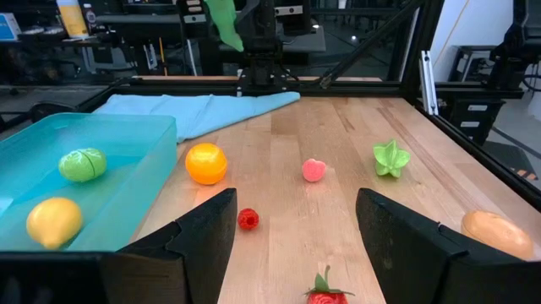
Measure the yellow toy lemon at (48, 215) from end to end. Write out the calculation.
Physical size ≈ 4.5 cm
Edge pixels: (37, 204), (70, 237)
Size in pixels = sqrt((70 - 37)^2 + (237 - 204)^2) = 47 px
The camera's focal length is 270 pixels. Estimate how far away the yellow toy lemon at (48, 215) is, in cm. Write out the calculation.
Depth = focal length * physical size / size in pixels = 270 * 4.5 / 47 = 25.9 cm
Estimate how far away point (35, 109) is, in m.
0.52
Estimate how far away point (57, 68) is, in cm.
313.9
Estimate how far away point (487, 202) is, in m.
0.35
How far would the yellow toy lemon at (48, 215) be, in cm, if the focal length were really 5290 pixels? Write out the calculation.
Depth = focal length * physical size / size in pixels = 5290 * 4.5 / 47 = 506.5 cm
